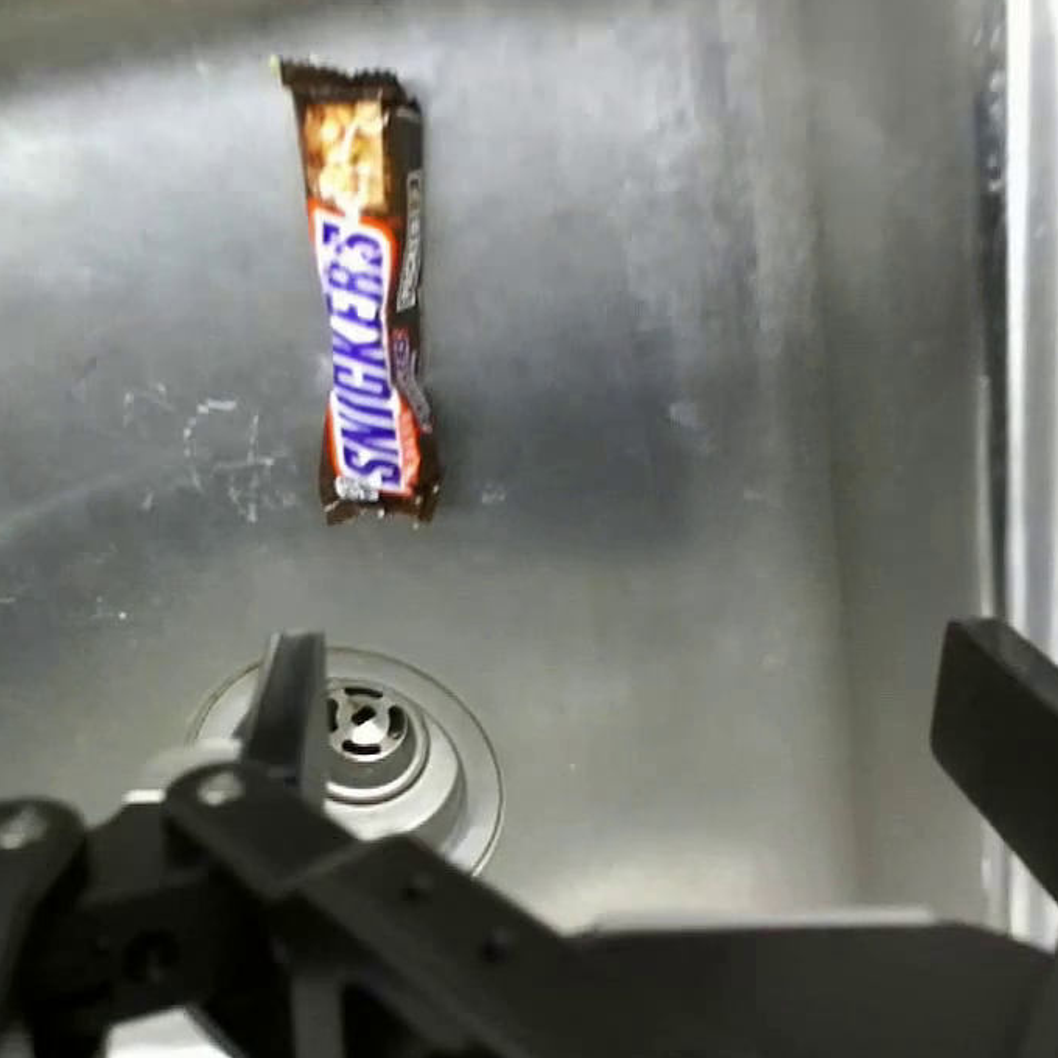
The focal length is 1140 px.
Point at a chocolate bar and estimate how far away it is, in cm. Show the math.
Pixel: (364, 302)
Opposite edges: (346, 71), (393, 510)
Size in the image = sqrt((393 - 346)**2 + (510 - 71)**2) = 442 px
Real size ~ 12.4 cm
Distance from the camera = focal length * real size / size in the image = 1140 * 12.4 / 442 = 32.0 cm
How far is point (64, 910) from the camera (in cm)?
10.3
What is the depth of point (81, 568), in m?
0.379
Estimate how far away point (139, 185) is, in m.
0.330
